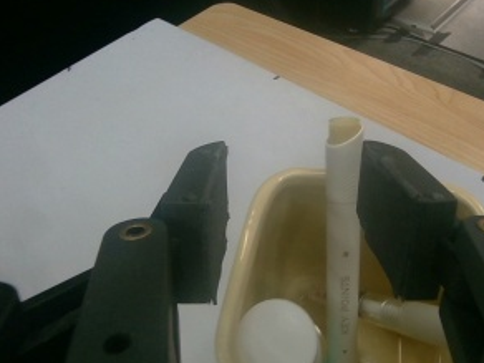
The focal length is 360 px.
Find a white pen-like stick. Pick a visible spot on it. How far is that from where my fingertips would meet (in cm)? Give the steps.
Where the fingertips would meet: pixel (296, 194), depth ≈ 11.2 cm
White pen-like stick: pixel (342, 161), depth ≈ 10.3 cm
Ahead = object depth - fingertip depth = 10.3 - 11.2 = -0.9 cm
Right of the fingertips ≈ 1.2 cm
Down from the fingertips ≈ -1.0 cm
Distance = sqrt(ahead^2 + right^2 + down^2) = sqrt((-0.9)^2 + 1.2^2 + (-1.0)^2) = 1.8 cm
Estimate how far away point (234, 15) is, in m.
0.469
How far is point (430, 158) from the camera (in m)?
0.273
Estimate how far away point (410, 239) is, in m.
0.077
